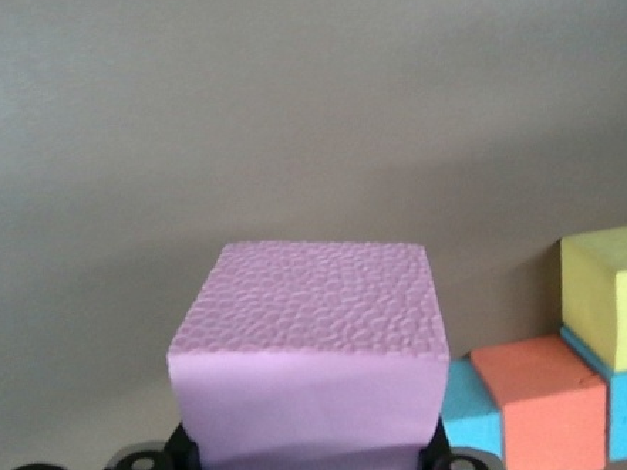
depth from camera for the pink block at (x=304, y=362)
Answer in cm. 11.4 cm
How far apart are the point at (x=304, y=412) and the pink block at (x=304, y=362) in real space, point to point (cm)? 1.4 cm
What is the distance between the camera and the point at (x=7, y=338) (cm)? 33.8 cm
What's the camera's distance to the point at (x=310, y=39) (cm)? 29.2 cm
In three-dimensional space, how far apart are the point at (x=7, y=338) and the point at (x=461, y=344) (cm)? 27.7 cm
Can you estimate how far the point at (x=595, y=324) is from the point at (x=322, y=83) (cm)? 20.9 cm
Depth of the point at (x=304, y=412) from the viewer (cm)? 12.0 cm
Quick one: the point at (x=322, y=83) or the point at (x=461, y=344), which is farther out from the camera? the point at (x=461, y=344)
